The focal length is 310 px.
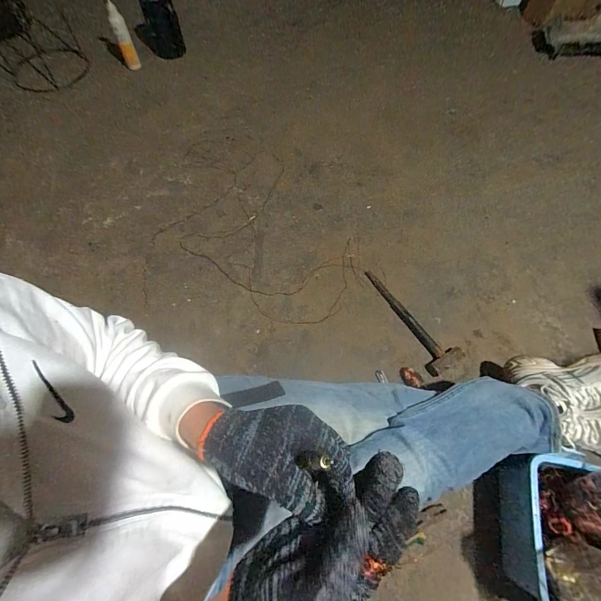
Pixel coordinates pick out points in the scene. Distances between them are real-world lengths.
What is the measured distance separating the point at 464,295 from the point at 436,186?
477mm

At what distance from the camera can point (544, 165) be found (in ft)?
3.78

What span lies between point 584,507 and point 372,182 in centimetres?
104.2

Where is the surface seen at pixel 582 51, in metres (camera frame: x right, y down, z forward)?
(1.206, -1.065, 1.345)

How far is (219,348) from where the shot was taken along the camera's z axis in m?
0.89

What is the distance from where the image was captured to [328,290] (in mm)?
972

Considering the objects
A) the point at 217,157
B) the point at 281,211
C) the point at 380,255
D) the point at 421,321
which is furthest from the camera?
the point at 217,157

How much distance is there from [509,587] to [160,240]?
1.25m

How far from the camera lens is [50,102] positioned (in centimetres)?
123.3

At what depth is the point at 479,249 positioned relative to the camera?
40.47 inches

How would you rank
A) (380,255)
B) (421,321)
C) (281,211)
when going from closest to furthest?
(421,321) → (380,255) → (281,211)

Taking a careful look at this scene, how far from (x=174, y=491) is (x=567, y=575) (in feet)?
2.18

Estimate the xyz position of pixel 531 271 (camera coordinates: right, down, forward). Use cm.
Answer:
(71.9, -9.0, 97.9)

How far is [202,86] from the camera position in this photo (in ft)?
4.45

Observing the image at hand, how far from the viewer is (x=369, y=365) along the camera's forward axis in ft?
2.85

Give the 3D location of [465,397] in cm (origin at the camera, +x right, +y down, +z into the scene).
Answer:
(34.3, 20.2, 65.3)

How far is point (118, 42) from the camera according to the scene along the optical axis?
139.7cm

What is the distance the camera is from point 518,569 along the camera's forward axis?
61.9cm

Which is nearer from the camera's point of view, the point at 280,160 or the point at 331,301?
the point at 331,301

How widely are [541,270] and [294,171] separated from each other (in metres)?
0.89

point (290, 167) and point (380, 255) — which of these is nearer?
point (380, 255)

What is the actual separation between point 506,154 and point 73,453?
151.7cm

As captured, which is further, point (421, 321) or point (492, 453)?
point (421, 321)
